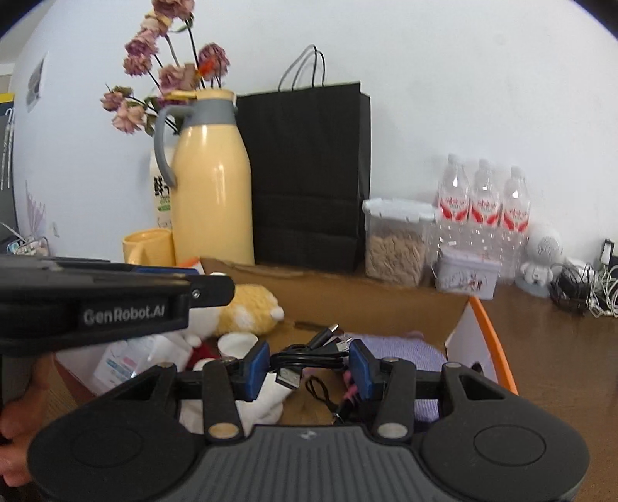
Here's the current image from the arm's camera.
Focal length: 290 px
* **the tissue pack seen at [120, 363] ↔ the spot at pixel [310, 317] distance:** 212 millimeters
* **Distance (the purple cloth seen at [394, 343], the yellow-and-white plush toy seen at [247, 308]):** 144 millimeters
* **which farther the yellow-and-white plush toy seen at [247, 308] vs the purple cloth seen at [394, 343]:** the yellow-and-white plush toy
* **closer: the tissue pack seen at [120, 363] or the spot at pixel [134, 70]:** the tissue pack seen at [120, 363]
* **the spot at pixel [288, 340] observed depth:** 307 millimeters
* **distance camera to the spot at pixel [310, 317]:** 329 millimeters
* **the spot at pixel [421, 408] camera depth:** 146 millimeters
